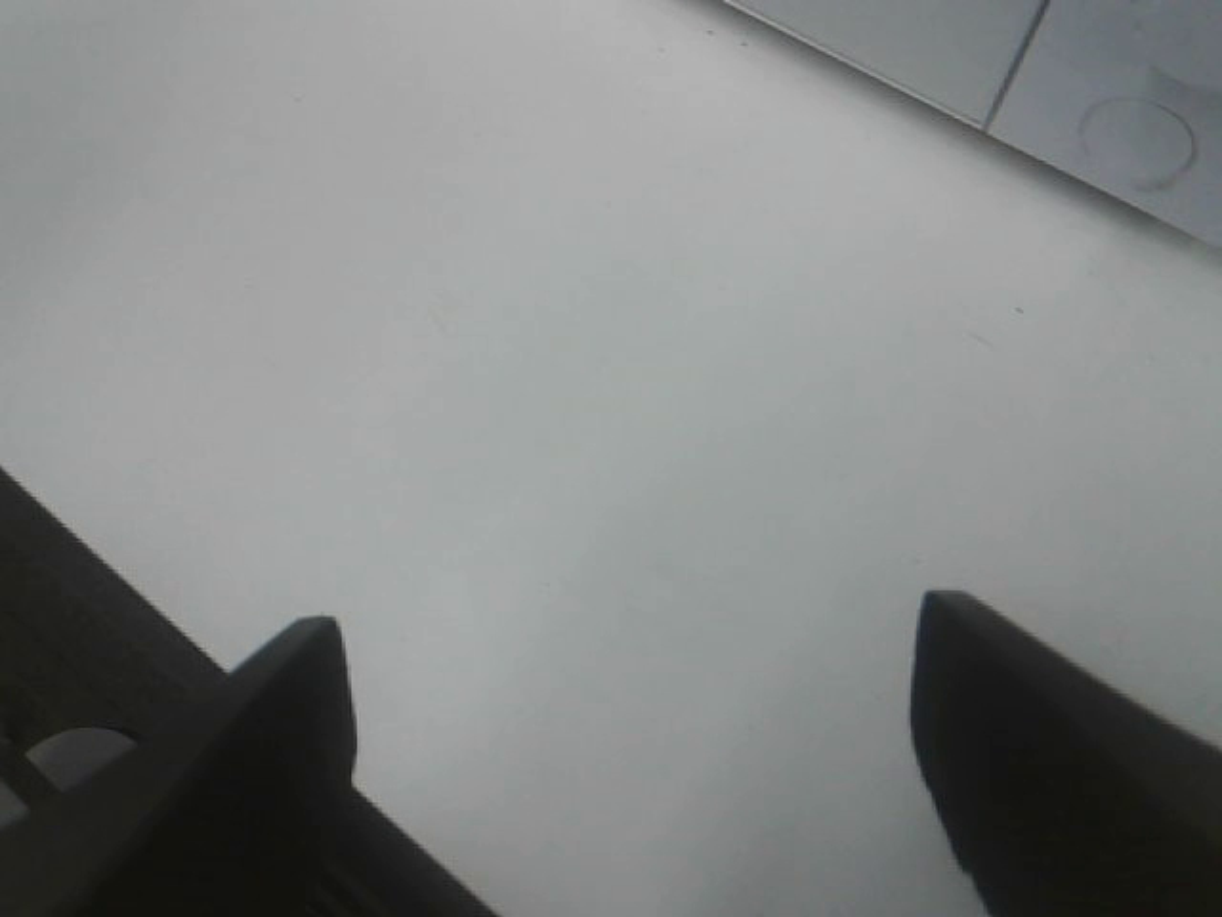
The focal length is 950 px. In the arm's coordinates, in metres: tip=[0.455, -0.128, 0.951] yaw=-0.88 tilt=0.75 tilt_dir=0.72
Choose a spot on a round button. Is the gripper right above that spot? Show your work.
Round button: pixel (1135, 138)
Spot straight below the gripper: (613, 754)
Offset right in the image ≈ 0.161 m
Offset up in the image ≈ 0.178 m
Image right, in the arm's axes = (cos(yaw), sin(yaw)) = (cos(-0.88), sin(-0.88)) = (0.637, -0.771)
Image up, in the arm's axes = (-sin(yaw), cos(yaw)) = (0.771, 0.637)
Move = offset right × image right + offset up × image up = 0.161 × (0.637, -0.771) + 0.178 × (0.771, 0.637) = (0.240, -0.011) m
Goal = tip + move = (0.455, -0.128) + (0.240, -0.011) = (0.695, -0.139) m
Distance to move = √(0.240² + (-0.011)²) = 0.240 m
Lined up (within 0.02 m)? 0.240 ≥ 0.02, so no
